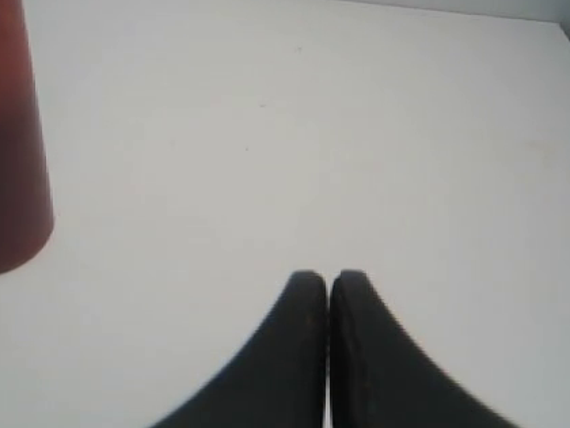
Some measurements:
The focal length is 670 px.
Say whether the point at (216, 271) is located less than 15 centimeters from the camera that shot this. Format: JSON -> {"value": false}
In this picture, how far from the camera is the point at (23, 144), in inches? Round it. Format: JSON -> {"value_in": 13}
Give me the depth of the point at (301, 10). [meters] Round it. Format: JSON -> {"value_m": 0.69}
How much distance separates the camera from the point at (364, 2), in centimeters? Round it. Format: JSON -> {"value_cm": 72}
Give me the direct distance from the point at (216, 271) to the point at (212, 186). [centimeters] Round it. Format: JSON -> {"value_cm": 8}
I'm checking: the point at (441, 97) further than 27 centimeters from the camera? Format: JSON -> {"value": true}
